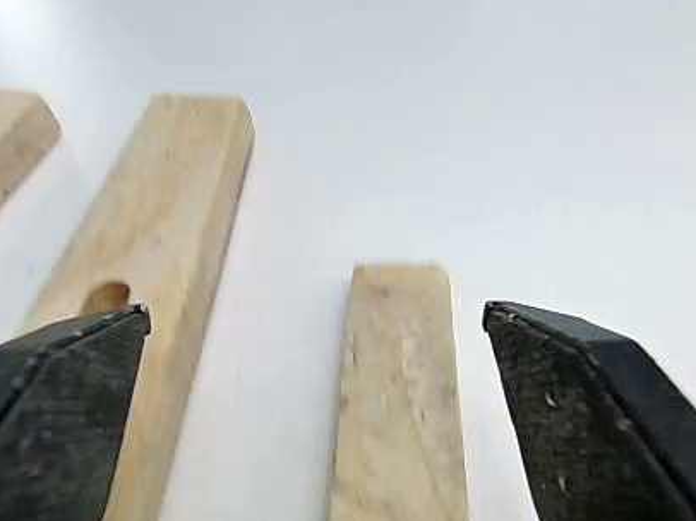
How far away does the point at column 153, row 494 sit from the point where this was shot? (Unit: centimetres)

9.9

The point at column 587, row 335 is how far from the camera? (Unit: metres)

0.075

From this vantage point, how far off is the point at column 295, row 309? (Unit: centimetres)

14.5

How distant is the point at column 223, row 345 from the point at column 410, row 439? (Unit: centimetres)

5.8

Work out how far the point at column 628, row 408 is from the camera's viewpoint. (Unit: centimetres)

6.2

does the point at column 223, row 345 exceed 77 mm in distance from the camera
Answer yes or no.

Yes.

